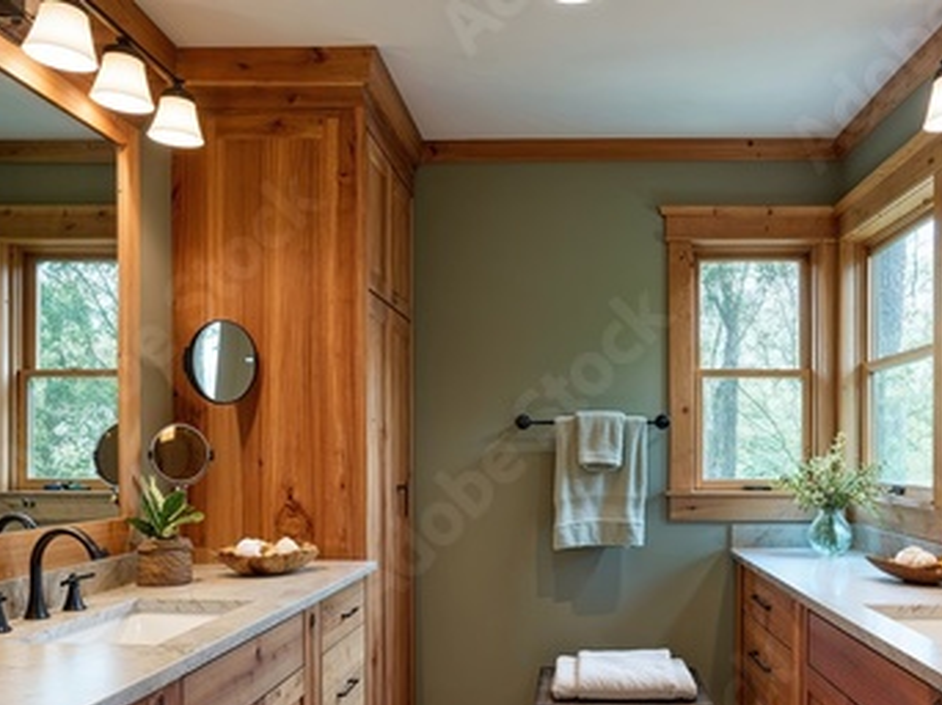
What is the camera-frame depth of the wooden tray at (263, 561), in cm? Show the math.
Edge pixels: (218, 558), (317, 555)
Real size across the line of sight ≈ 29.1 cm
Apparent size = √((317 - 218)² + (558 - 555)²) = 99 px
Focal length ≈ 740 px
Depth = focal length × real size / apparent size = 740 × 29.1 / 99 = 217.5 cm
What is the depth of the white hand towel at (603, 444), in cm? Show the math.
Edge pixels: (600, 410), (600, 470)
Real size across the line of sight ≈ 24.4 cm
Apparent size = 470 - 410 = 60 px
Depth = focal length × real size / apparent size = 740 × 24.4 / 60 = 300.9 cm
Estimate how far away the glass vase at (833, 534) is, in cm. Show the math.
Edge pixels: (830, 507), (830, 555)
Real size across the line of sight ≈ 18.1 cm
Apparent size = 555 - 507 = 48 px
Depth = focal length × real size / apparent size = 740 × 18.1 / 48 = 279.0 cm
